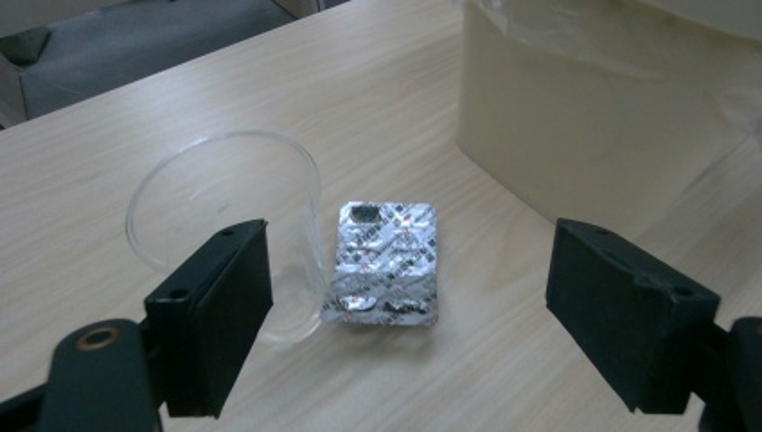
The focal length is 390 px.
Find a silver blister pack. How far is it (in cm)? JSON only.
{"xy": [381, 292], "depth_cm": 20.2}
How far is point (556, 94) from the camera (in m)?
0.186
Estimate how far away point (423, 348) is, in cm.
19.8
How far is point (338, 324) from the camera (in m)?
0.208
